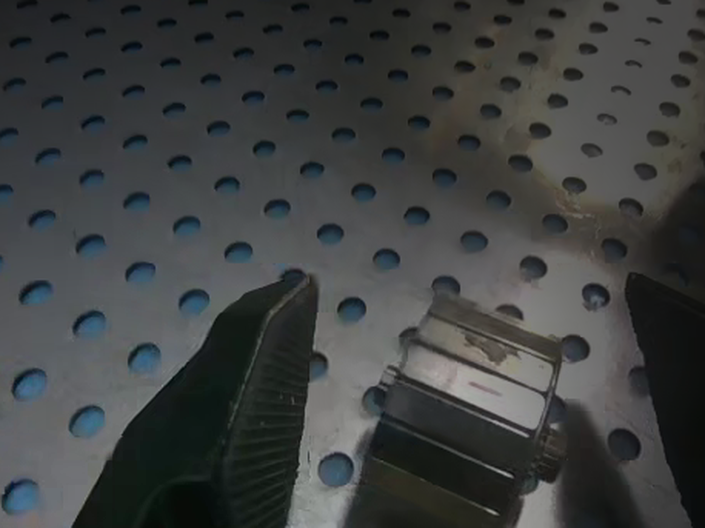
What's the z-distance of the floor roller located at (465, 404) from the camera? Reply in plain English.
Its depth is about 9 cm.
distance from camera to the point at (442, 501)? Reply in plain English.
10 cm or so.
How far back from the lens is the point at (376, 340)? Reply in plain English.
I'd estimate 13 cm.
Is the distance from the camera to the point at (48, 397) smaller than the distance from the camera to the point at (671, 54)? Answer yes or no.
Yes
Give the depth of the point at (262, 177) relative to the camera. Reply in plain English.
Approximately 15 cm.
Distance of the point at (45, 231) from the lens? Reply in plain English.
Approximately 14 cm.
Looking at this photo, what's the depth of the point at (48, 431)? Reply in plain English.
Roughly 12 cm.
